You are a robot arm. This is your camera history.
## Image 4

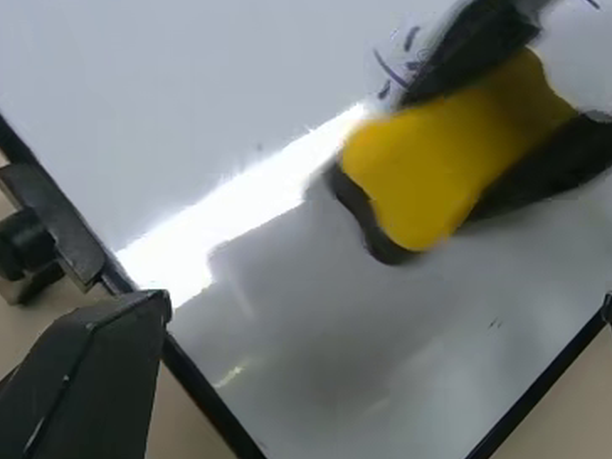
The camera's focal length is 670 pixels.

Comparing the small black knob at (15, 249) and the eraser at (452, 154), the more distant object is the eraser.
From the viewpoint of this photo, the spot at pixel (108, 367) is 7.9 centimeters away.
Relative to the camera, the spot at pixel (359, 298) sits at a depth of 16.6 centimeters.
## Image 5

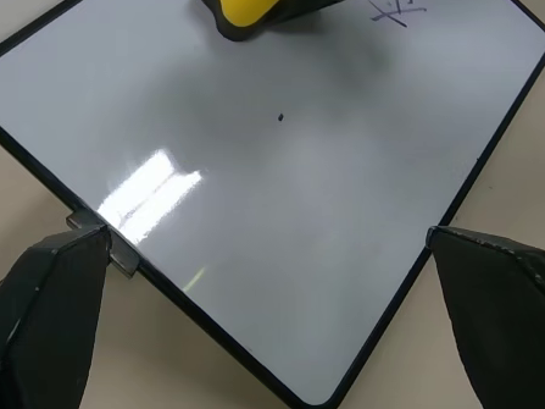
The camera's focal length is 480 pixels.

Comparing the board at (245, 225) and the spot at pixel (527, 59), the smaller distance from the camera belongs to the board at (245, 225).
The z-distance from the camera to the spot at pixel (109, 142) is 17.8 centimeters.
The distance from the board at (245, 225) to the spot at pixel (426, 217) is 8.7 centimeters.
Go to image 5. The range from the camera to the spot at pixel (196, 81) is 19.8 centimeters.
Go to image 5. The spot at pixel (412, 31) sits 25.4 centimeters from the camera.
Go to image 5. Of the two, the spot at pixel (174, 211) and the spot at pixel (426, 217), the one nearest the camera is the spot at pixel (174, 211).
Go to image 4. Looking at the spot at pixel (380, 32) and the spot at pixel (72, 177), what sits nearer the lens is the spot at pixel (72, 177).
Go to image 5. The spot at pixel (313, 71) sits 22.3 centimeters from the camera.
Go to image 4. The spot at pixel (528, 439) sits 17.4 centimeters from the camera.
